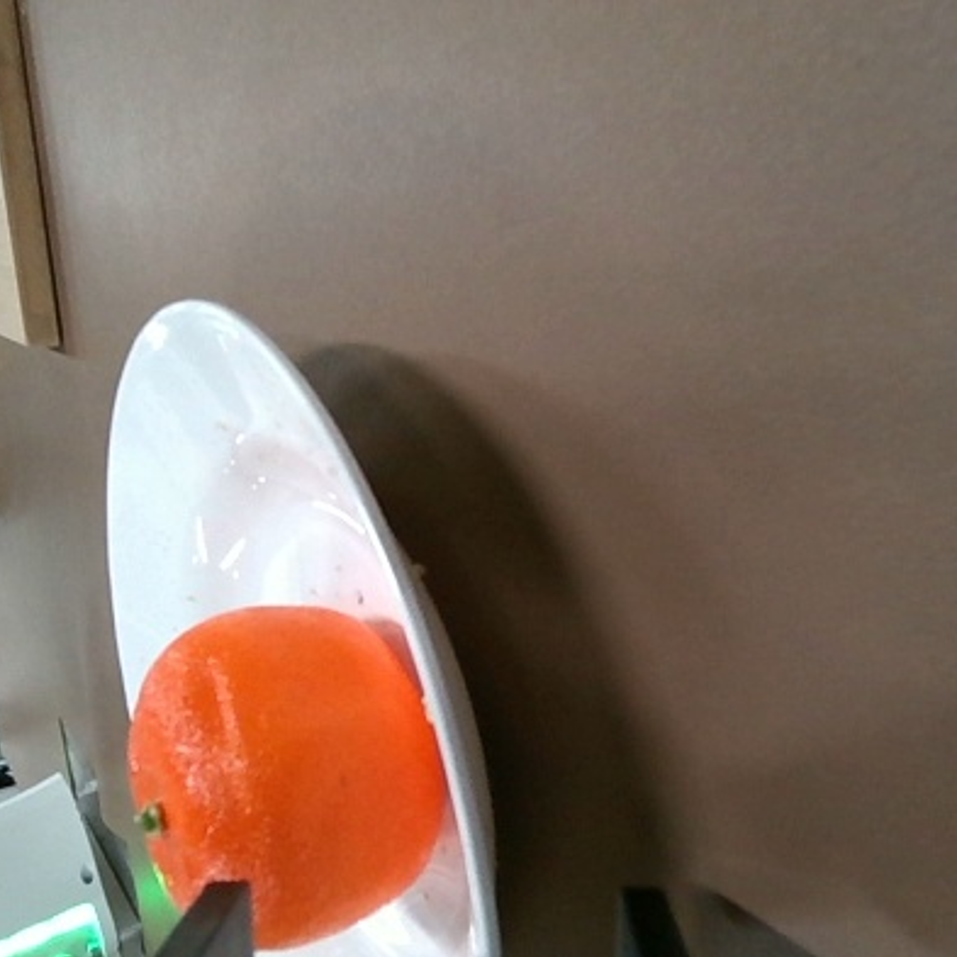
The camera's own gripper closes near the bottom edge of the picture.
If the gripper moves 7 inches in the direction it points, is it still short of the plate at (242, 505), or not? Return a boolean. False
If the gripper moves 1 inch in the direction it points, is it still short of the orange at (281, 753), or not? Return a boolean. False
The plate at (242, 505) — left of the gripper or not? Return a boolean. True
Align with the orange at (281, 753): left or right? It's left for the orange at (281, 753).
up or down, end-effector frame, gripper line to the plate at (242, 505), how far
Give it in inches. Move 3 inches up.
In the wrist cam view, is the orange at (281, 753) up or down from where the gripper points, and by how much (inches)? About 1 inch up.
